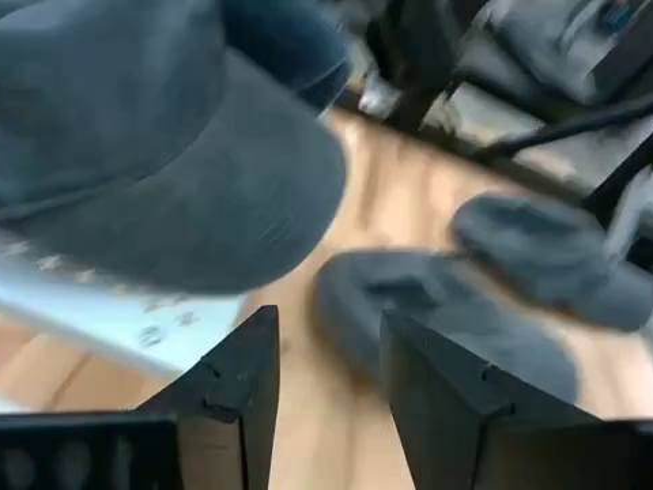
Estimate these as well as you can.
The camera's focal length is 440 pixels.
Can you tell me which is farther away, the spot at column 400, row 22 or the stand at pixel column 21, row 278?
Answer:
The spot at column 400, row 22
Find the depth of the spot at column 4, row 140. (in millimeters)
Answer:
Roughly 154 mm
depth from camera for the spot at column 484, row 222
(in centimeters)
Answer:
Roughly 58.7 cm
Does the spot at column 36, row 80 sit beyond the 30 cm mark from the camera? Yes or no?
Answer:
No
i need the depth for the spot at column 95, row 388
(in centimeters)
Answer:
Roughly 30.3 cm
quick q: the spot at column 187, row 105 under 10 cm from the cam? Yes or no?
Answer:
No
